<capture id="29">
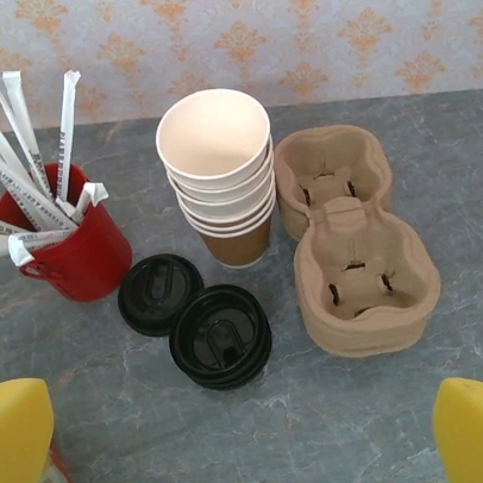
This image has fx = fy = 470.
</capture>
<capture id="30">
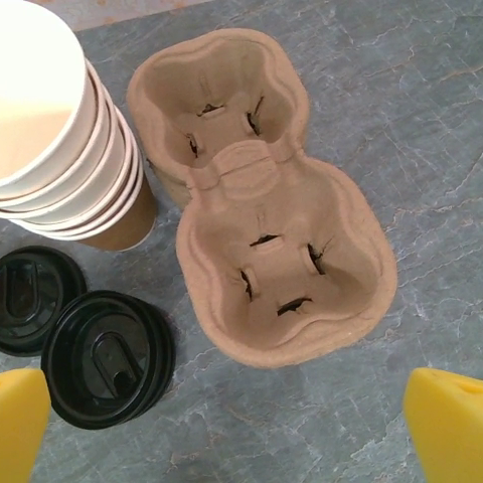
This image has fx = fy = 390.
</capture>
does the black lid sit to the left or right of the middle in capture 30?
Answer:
Left
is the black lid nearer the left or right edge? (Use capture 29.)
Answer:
Left
